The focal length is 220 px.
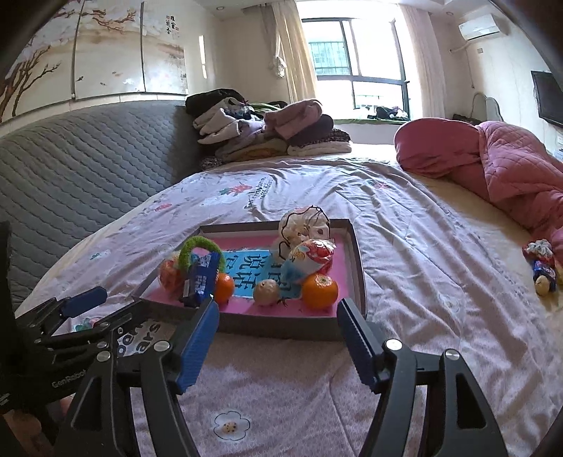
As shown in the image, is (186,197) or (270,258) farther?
(186,197)

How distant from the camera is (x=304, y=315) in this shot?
230mm

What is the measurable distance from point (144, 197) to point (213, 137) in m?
0.603

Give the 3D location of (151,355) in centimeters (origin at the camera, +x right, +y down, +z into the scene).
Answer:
(-5.1, 4.3, 6.6)

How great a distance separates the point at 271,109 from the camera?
1648 millimetres

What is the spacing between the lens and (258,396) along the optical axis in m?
0.156

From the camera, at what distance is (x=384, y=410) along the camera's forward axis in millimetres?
44

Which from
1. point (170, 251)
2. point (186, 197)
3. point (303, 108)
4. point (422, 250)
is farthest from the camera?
point (303, 108)

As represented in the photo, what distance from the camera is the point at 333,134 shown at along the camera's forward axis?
1.156 m

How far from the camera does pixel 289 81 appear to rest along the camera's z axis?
2.057m

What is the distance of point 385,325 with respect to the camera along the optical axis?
0.644ft

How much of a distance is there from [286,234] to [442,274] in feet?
0.791

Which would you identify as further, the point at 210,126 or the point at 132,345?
the point at 210,126

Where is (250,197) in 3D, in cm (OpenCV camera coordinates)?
(-8.3, -14.2, 61.1)

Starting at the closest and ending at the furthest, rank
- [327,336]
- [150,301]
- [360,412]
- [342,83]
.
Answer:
[360,412], [327,336], [150,301], [342,83]

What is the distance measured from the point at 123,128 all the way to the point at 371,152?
1.338 m

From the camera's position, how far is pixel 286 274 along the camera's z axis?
0.845 feet

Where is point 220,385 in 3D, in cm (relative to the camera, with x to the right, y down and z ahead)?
(-5.5, 13.0, 16.5)

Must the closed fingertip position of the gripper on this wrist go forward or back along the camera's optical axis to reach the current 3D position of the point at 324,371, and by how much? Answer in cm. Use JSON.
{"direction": "forward", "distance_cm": 4.0}

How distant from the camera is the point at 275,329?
8.08 inches

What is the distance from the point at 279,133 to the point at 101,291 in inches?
47.86

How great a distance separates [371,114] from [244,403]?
3.279m

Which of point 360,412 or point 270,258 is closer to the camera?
point 360,412

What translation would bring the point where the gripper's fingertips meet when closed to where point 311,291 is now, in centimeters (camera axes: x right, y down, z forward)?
(3.3, 1.3, 9.7)

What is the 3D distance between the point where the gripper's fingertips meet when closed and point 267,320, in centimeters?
8.1

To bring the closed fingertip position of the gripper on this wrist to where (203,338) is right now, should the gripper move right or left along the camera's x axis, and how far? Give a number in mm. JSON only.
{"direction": "left", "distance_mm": 37}

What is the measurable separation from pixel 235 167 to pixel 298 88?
1911 millimetres
